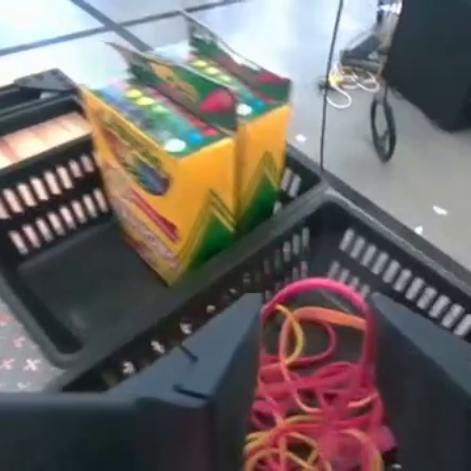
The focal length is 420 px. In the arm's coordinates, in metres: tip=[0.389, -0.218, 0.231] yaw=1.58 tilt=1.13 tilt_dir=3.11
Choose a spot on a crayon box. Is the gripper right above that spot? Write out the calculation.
Crayon box: at (162, 113)
Where the gripper would land: (287, 437)
Error right in the image ≈ -0.059 m
Error up in the image ≈ 0.092 m
Image right, in the arm's axes = (cos(yaw), sin(yaw)) = (cos(1.58), sin(1.58)) = (-0.009, 1.000)
Image up, in the arm's axes = (-sin(yaw), cos(yaw)) = (-1.000, -0.009)
Move = error right × image right + error up × image up = -0.059 × (-0.009, 1.000) + 0.092 × (-1.000, -0.009) = (-0.091, -0.060) m
Target = tip + move = (0.389, -0.218) + (-0.091, -0.060) = (0.298, -0.278) m
Length of the move = √((-0.091)² + (-0.060)²) = 0.109 m
Lined up (within 0.02 m)? 0.109 ≥ 0.02, so no
